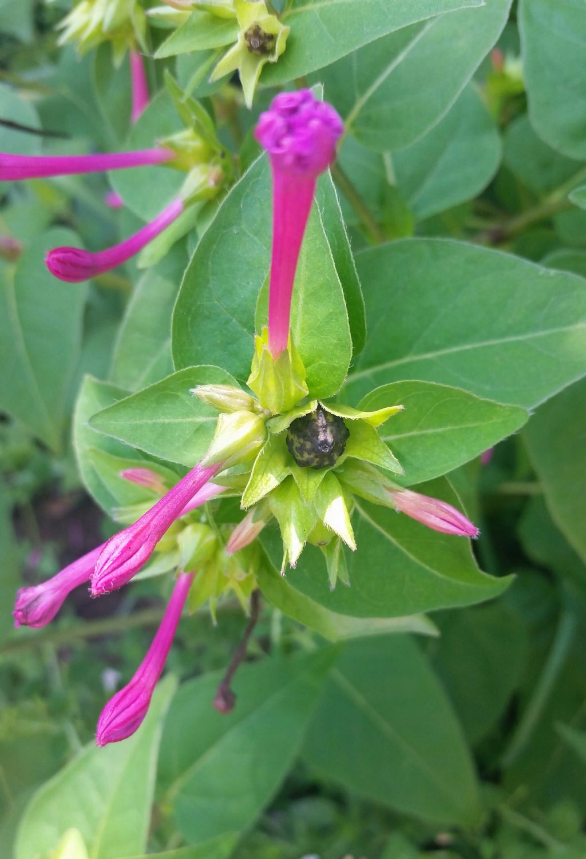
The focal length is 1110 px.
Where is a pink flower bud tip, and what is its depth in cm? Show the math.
Pixel: (145, 674)
Opposite edges: (106, 744), (191, 573)
Apparent size = √((191 − 106)² + (744 − 573)²) = 191 px
Physical size ≈ 2.5 cm
Distance from the camera = focal length × physical size ÷ apparent size = 1110 × 2.5 ÷ 191 = 14.5 cm
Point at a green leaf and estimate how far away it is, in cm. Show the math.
Pixel: (394, 566)
Opposite edges: (276, 566), (510, 578)
Apparent size = √((510 − 276)² + (578 − 566)²) = 234 px
Physical size ≈ 3.2 cm
Distance from the camera = focal length × physical size ÷ apparent size = 1110 × 3.2 ÷ 234 = 15.2 cm
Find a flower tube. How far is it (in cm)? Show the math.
Pixel: (293, 190)
Opposite edges: (275, 357), (303, 89)
Apparent size = √((303 − 275)² + (357 − 89)²) = 269 px
Physical size ≈ 2.8 cm
Distance from the camera = focal length × physical size ÷ apparent size = 1110 × 2.8 ÷ 269 = 11.6 cm
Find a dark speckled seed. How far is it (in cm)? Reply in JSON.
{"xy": [317, 439], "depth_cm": 13.5}
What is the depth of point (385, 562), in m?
0.155
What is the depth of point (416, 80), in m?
0.179
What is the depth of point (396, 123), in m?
0.182
